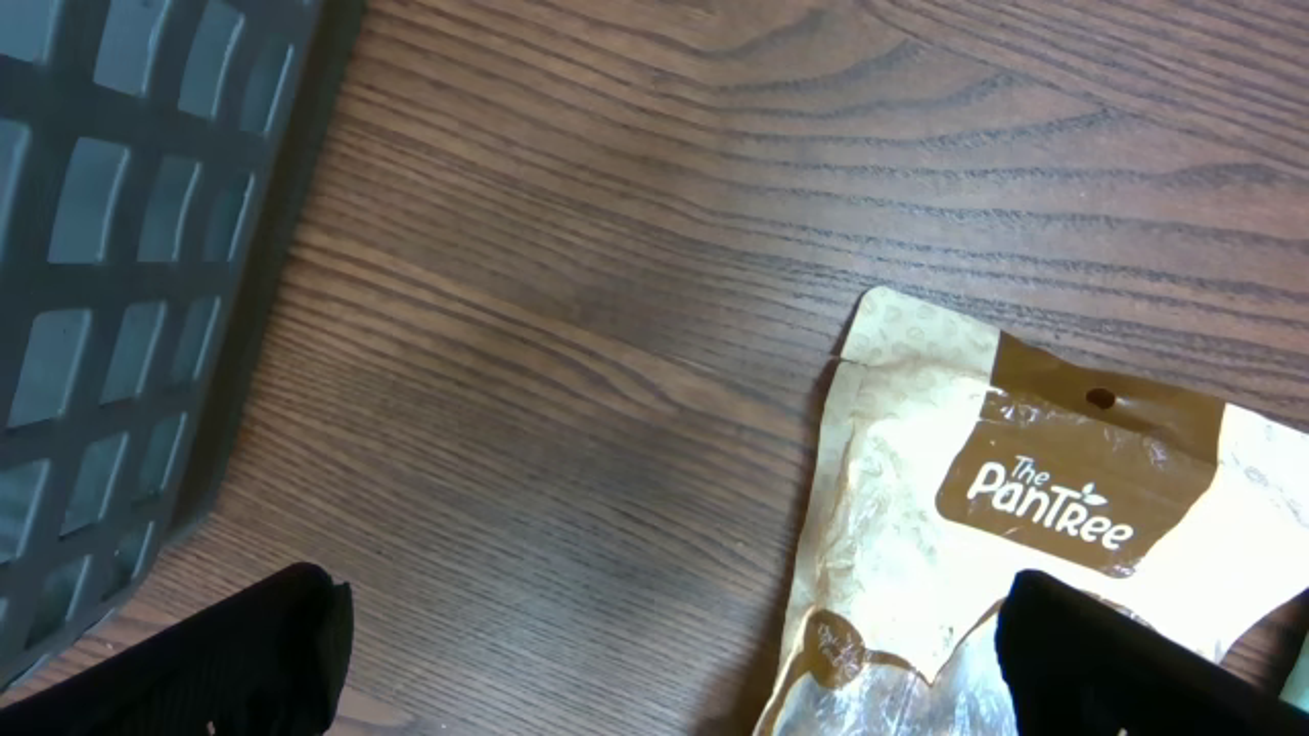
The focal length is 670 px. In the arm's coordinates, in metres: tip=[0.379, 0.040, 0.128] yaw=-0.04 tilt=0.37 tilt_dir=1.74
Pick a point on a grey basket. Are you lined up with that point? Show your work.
Grey basket: at (148, 82)
Going straight down, the gripper lands at: (685, 431)
Offset right in the image ~ -0.107 m
Offset up in the image ~ 0.088 m
Image right, in the arm's axes = (cos(yaw), sin(yaw)) = (cos(-0.04), sin(-0.04)) = (0.999, -0.040)
Image up, in the arm's axes = (-sin(yaw), cos(yaw)) = (0.040, 0.999)
Move = offset right * image right + offset up * image up = -0.107 * (0.999, -0.040) + 0.088 * (0.040, 0.999) = (-0.103, 0.092) m
New position = tip + move = (0.379, 0.040) + (-0.103, 0.092) = (0.276, 0.132) m
Distance to move = sqrt((-0.103)**2 + 0.092**2) = 0.138 m
Lined up (within 0.02 m)? 0.138 >= 0.02, so no
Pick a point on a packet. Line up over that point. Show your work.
Packet: at (1011, 461)
Going straight down, the gripper lands at: (685, 431)
Offset right in the image ~ 0.099 m
Offset up in the image ~ -0.004 m
Image right, in the arm's axes = (cos(yaw), sin(yaw)) = (cos(-0.04), sin(-0.04)) = (0.999, -0.040)
Image up, in the arm's axes = (-sin(yaw), cos(yaw)) = (0.040, 0.999)
Move = offset right * image right + offset up * image up = 0.099 * (0.999, -0.040) + (-0.004) * (0.040, 0.999) = (0.099, -0.008) m
New position = tip + move = (0.379, 0.040) + (0.099, -0.008) = (0.478, 0.032) m
Distance to move = sqrt(0.099**2 + (-0.008)**2) = 0.099 m
Lined up before moving (within 0.02 m)? 0.099 >= 0.02, so no
